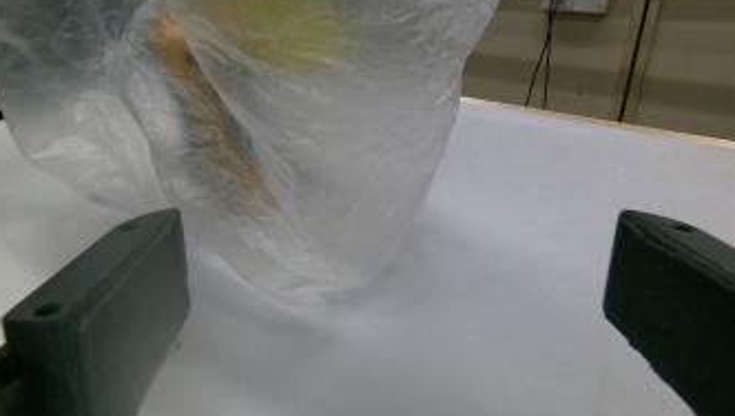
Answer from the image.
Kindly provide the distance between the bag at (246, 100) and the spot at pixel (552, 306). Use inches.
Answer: ~7.0 inches
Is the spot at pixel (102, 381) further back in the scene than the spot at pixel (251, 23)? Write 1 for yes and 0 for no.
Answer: 0
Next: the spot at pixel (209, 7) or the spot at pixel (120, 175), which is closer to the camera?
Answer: The spot at pixel (209, 7)
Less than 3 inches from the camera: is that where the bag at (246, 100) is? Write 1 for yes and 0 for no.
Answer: 0
